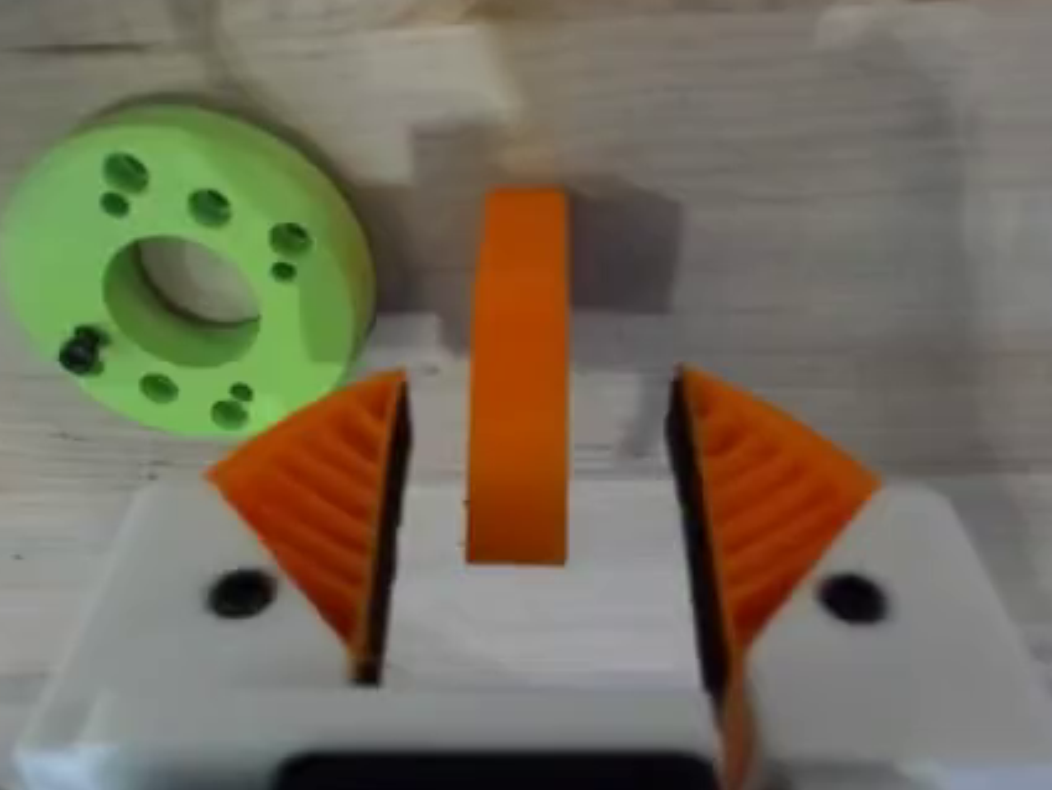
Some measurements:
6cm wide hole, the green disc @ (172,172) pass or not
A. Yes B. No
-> B
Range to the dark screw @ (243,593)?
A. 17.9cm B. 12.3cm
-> B
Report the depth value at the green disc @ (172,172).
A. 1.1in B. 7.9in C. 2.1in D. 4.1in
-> B
